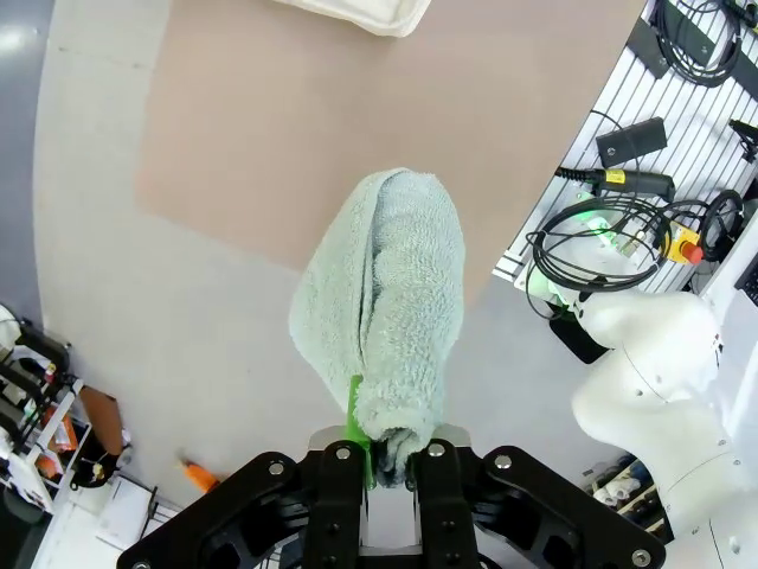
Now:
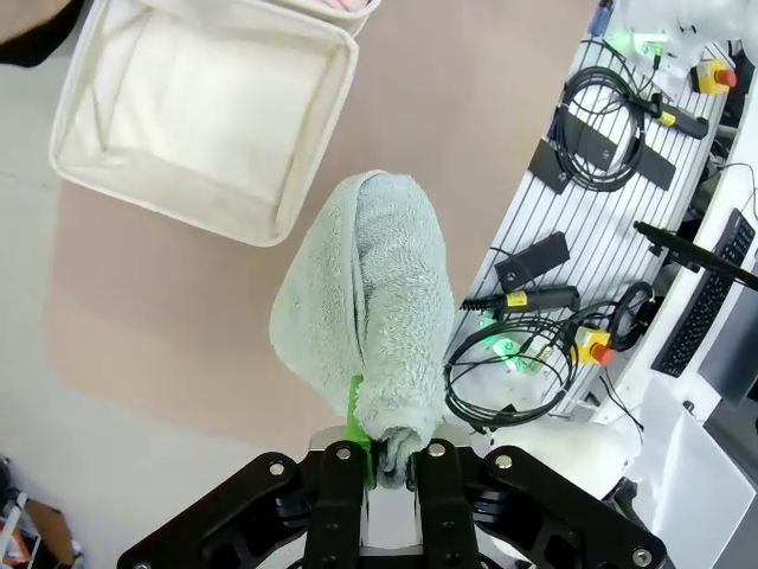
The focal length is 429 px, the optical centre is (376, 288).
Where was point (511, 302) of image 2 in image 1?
[609, 178]
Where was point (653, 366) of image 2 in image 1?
[736, 286]
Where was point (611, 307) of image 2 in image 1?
[703, 209]
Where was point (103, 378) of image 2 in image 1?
[188, 201]
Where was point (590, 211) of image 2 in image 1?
[688, 103]
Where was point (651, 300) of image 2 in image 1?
[741, 213]
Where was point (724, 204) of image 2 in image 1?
out of view
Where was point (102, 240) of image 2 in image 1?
[209, 53]
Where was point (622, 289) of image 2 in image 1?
[714, 194]
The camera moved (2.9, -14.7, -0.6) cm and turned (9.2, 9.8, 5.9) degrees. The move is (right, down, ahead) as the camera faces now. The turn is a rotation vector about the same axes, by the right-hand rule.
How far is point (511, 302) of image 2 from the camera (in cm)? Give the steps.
Match in image 1: (609, 178)
Lens distortion: too large to triangulate
Depth by eye ≈ 77.6 cm
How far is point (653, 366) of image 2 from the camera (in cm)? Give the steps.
Match in image 1: (736, 286)
Lens distortion: too large to triangulate
Depth by eye ≈ 87.7 cm
